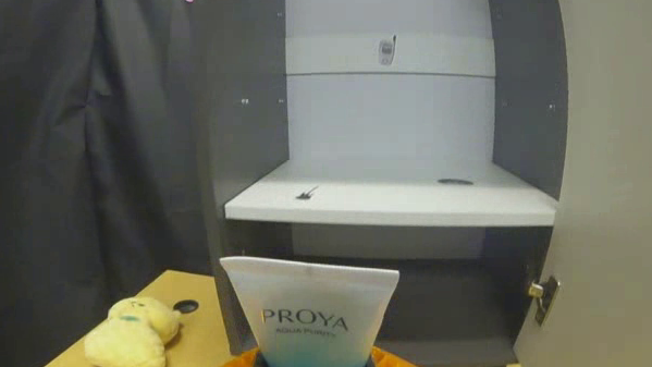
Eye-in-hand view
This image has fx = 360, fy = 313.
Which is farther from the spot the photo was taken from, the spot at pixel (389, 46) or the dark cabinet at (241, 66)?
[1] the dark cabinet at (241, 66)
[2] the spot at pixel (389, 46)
2
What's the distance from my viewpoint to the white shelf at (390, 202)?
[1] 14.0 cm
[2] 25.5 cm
1
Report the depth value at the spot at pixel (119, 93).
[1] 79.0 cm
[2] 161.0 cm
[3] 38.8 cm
3
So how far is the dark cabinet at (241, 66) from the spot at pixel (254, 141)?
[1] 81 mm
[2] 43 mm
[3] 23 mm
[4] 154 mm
2
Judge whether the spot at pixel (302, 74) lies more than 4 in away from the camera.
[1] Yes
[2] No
1
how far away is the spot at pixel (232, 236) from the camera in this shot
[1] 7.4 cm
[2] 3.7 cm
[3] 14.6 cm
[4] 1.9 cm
3
